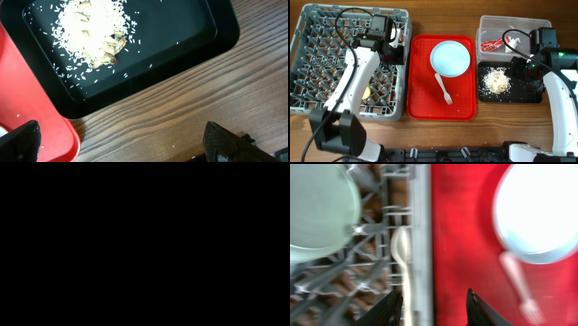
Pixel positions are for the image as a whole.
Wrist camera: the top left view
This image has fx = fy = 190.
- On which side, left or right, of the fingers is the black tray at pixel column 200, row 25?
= right
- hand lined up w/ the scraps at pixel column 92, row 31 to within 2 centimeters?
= No
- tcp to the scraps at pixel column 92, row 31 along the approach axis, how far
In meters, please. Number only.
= 0.191
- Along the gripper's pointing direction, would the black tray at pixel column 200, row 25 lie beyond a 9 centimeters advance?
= Yes
